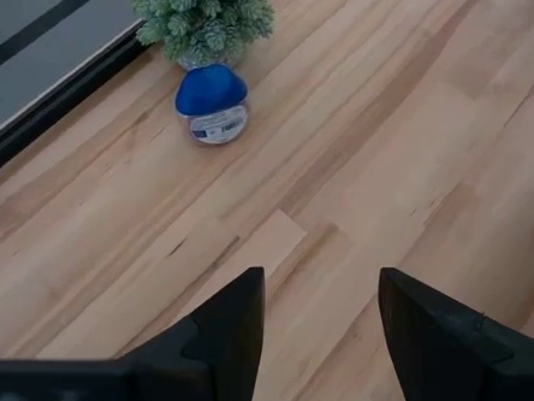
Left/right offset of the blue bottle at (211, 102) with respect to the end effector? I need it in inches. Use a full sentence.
Measured left/right from the fingertips, the blue bottle at (211, 102) sits 3.3 in to the left.
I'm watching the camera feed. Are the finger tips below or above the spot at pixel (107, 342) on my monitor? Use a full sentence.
The finger tips appear above the spot at pixel (107, 342) in the photo.
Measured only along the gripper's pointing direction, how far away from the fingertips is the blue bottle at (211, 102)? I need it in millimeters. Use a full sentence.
Ignoring sideways offset, the blue bottle at (211, 102) is ahead of the fingertips along the gripper's pointing direction by 281 mm.
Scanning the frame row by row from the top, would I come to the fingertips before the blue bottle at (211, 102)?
No.
